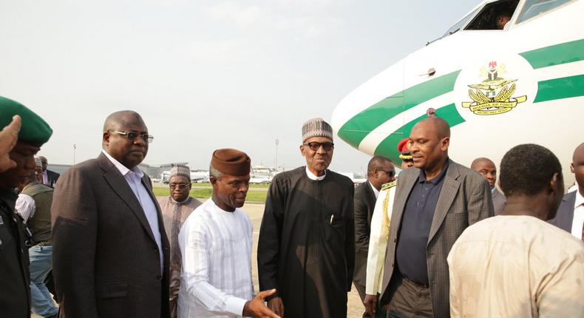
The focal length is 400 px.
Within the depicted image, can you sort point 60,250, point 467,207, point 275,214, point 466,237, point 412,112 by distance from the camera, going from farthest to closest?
point 412,112, point 275,214, point 467,207, point 60,250, point 466,237

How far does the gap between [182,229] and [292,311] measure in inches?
48.4

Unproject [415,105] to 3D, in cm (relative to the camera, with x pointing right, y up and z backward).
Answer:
(175, 76, -567)

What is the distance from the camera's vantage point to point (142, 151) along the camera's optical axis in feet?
9.36

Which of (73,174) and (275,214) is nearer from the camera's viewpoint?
(73,174)

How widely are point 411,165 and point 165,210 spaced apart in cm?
289

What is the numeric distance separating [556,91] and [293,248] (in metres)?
3.93

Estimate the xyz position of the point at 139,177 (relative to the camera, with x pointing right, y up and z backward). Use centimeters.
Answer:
(-112, -13, -293)

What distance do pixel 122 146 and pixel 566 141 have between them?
5172mm

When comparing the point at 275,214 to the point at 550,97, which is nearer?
the point at 275,214

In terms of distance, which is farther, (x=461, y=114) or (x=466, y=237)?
(x=461, y=114)

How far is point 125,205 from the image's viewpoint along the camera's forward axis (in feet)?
8.42

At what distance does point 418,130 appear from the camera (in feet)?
10.3

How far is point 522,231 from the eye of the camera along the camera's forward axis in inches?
66.6

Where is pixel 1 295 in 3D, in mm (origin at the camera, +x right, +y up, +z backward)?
(-1270, -595, -1742)

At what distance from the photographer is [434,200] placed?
9.93ft

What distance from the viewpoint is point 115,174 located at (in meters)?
2.64

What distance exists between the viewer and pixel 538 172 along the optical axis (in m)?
1.90

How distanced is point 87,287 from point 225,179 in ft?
3.38

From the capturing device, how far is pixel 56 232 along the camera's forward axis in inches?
92.1

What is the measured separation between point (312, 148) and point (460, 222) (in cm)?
130

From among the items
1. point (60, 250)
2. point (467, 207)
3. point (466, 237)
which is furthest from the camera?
point (467, 207)

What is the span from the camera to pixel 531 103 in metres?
5.02
